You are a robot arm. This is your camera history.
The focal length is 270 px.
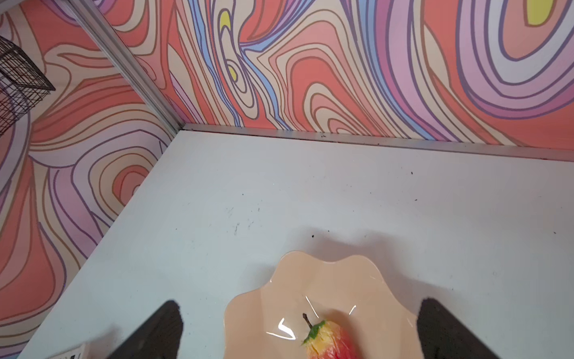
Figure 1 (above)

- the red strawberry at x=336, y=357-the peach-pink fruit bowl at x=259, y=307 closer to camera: The red strawberry.
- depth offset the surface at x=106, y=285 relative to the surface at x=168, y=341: 439 millimeters.
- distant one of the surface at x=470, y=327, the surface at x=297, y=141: The surface at x=297, y=141.
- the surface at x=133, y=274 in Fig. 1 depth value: 521 millimeters.
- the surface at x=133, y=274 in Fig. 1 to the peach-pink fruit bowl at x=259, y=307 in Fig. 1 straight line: 290 millimeters.
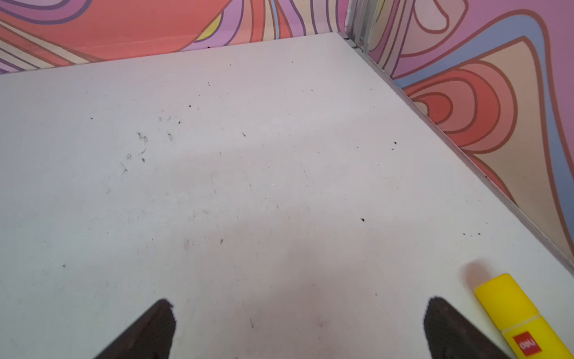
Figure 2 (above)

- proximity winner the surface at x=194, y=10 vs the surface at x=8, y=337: The surface at x=8, y=337.
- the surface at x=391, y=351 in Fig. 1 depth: 308 millimeters.
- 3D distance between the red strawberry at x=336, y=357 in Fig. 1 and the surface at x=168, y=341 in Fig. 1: 265 millimeters.
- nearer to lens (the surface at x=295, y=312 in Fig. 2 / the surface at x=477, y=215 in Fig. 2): The surface at x=295, y=312 in Fig. 2.
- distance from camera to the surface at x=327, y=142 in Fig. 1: 546 millimeters.
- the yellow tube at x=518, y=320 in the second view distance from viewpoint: 166 millimeters.
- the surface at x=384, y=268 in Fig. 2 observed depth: 206 millimeters.
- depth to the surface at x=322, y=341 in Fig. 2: 179 millimeters.
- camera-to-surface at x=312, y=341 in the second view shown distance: 179 millimeters.
